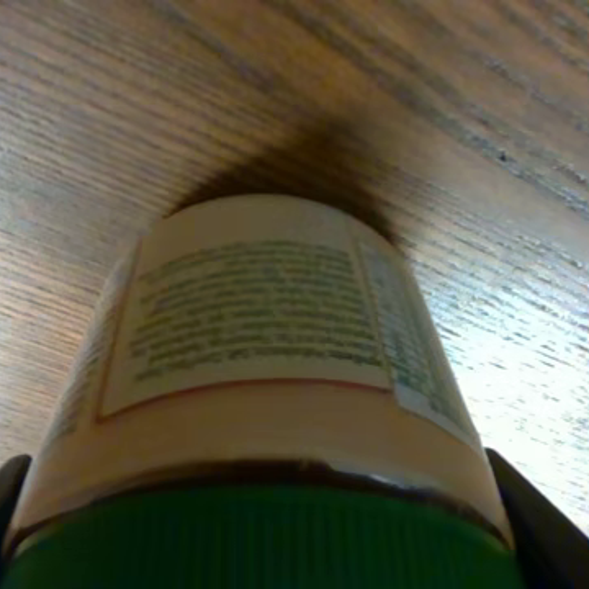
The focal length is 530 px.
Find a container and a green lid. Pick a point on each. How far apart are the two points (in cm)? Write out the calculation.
Container: pixel (260, 460), depth ~ 5.8 cm
Green lid: pixel (238, 534), depth ~ 5.3 cm
Offset in the image plane ~ 0.6 cm
Depth offset = 5.8 - 5.3 = 0.5 cm
Distance = sqrt(offset in the image plane**2 + depth offset**2) = sqrt(0.6**2 + 0.5**2) = 0.8 cm
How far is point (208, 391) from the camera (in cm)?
6.5
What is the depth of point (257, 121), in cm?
9.2
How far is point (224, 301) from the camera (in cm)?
7.6
